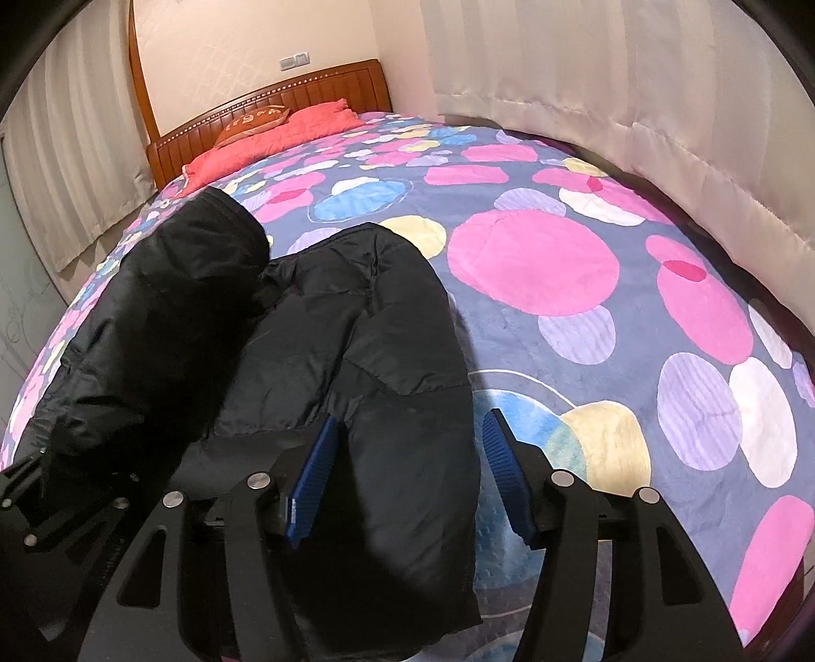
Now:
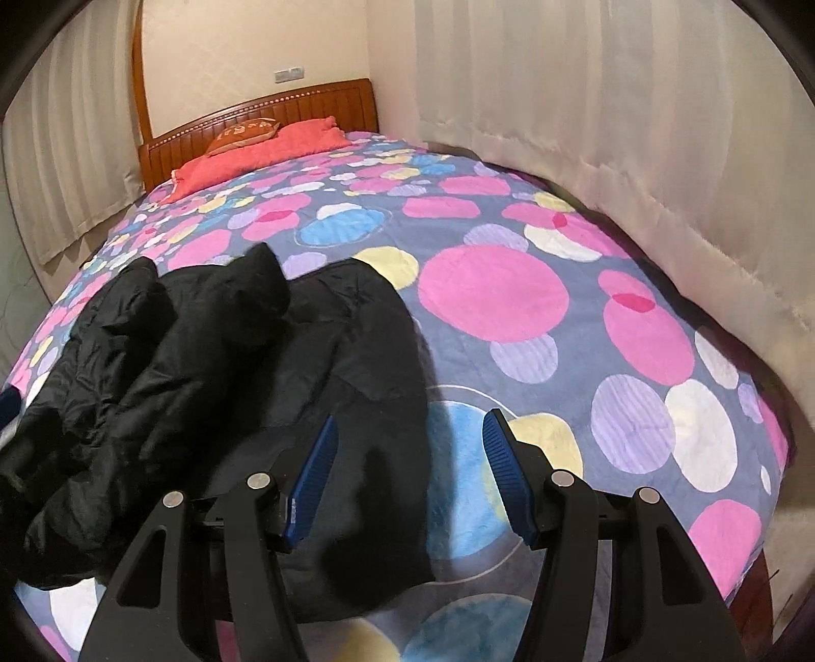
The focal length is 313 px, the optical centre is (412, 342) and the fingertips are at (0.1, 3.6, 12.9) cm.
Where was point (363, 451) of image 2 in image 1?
[391, 457]
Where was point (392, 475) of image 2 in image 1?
[427, 486]
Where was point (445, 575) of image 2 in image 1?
[491, 606]
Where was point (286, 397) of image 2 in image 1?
[291, 392]
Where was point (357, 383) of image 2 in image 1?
[379, 371]
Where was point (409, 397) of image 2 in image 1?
[448, 387]
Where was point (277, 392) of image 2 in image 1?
[280, 385]
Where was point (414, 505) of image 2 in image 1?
[453, 522]
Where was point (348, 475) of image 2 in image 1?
[372, 483]
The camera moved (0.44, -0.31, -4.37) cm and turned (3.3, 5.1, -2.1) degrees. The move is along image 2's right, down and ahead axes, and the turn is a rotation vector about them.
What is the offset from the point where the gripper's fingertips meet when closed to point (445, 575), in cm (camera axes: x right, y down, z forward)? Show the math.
In image 1: (491, 606)
Lens distortion: too large to triangulate
Estimated depth ≈ 13.8 cm
Right of the camera ≈ 1.8 cm
Down from the camera ≈ 13.0 cm
From the fingertips = (right, down, depth) − fingertips = (1.8, 13.0, 13.8) − (0.1, 3.6, 12.9) = (1.7, 9.4, 0.9) cm
Between the fingers? no
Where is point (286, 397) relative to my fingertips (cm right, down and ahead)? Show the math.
In image 1: (291, 392)
Lens distortion: small
Corrected for the turn = (291, 392) rotated by (-3.3, -5.1, 2.1) degrees = (254, 408)
Parallax in x = 254 − 286 = -32 px
Pixels from centre = 254 − 412 = -158 px
Depth = (focal length × move right − pixels from centre × move ahead) / parallax = (313 × 0.44 − (-158) × (-4.37)) / (-32) = (137.72 − 690.46) / (-32) = -552.74 / (-32) = 17.3 cm
Right of the camera ≈ -7.5 cm
Down from the camera ≈ 3.3 cm
From the fingertips = (right, down, depth) − fingertips = (-7.5, 3.3, 17.3) − (0.1, 3.6, 12.9) = (-7.6, -0.3, 4.4) cm
Between the fingers? no
